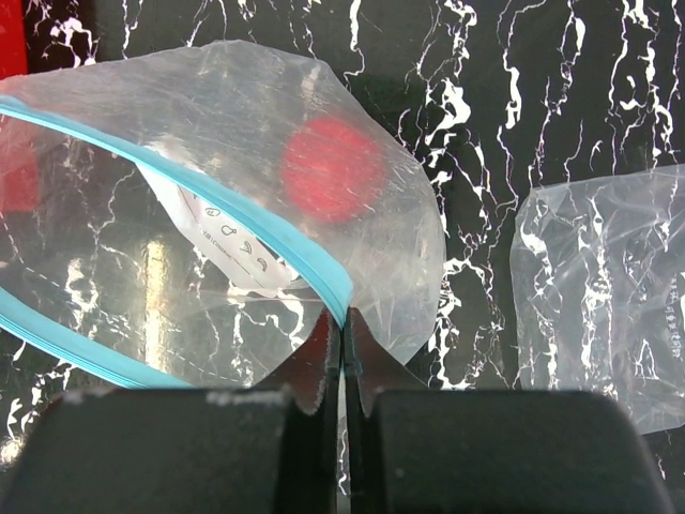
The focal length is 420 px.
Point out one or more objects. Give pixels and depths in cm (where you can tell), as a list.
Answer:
- counter (482,64): 35.8 cm
- zip-top bag (130,278): 34.4 cm
- zipper (258,229)

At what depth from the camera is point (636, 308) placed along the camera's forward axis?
38.3 centimetres

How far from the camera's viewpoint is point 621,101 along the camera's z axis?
14.60 inches

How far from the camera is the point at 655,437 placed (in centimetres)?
39.8

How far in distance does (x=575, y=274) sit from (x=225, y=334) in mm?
314

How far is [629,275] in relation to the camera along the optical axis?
1.245 ft

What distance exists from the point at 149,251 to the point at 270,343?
0.126 m

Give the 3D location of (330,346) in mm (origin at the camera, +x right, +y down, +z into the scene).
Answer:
(-4, 22, 107)

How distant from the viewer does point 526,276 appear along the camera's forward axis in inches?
14.70

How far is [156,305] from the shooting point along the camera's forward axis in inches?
13.66

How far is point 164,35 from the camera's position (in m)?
0.333

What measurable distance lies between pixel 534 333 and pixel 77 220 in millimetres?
401

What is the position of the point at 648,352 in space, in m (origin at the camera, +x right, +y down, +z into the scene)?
(0.281, 0.085, 0.387)

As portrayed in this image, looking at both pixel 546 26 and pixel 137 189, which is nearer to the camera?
pixel 137 189

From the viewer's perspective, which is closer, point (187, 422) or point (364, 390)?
point (187, 422)

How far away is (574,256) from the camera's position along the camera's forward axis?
375mm

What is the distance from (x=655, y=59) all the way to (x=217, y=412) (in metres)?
0.483

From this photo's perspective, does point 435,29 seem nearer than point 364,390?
No
